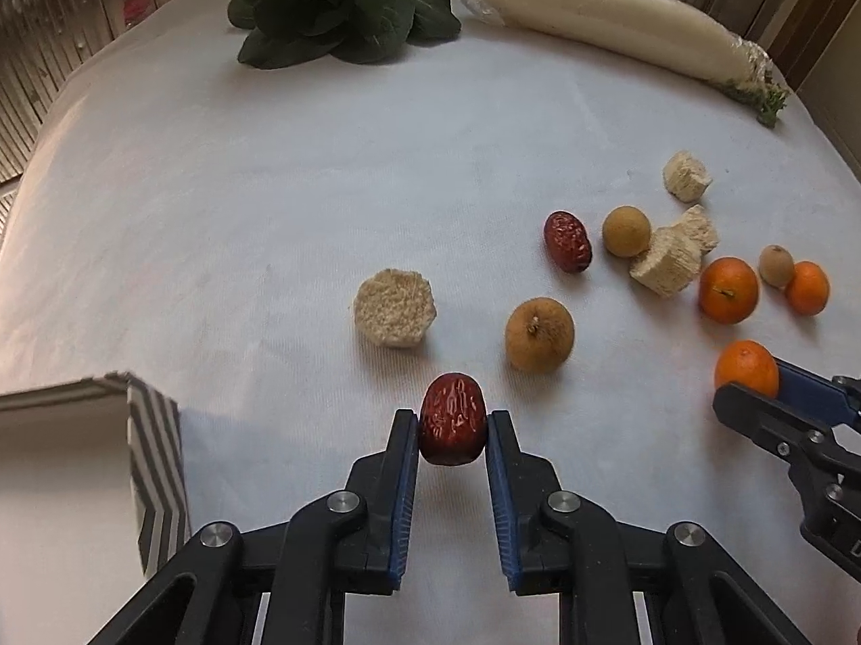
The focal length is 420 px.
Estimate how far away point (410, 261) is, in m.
0.171
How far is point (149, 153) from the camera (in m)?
0.183
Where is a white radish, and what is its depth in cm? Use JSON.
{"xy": [632, 19], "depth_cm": 24.3}
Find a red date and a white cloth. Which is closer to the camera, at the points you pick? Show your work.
Red date: at (452, 432), depth: about 11.1 cm
White cloth: at (204, 212), depth: about 17.0 cm
Compare the depths: 11.1 < 17.0
Closer: red date
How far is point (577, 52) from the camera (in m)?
0.271
